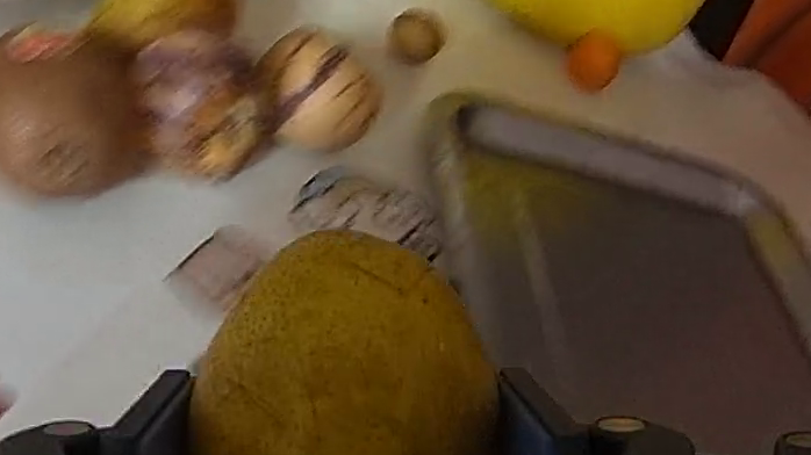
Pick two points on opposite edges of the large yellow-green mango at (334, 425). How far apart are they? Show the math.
True size ≈ 4.6 cm
Edges: (189, 425), (494, 425)
Apparent size = 494 - 189 = 305 px
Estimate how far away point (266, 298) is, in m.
0.135
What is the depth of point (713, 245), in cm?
38.6
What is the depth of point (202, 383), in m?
0.128
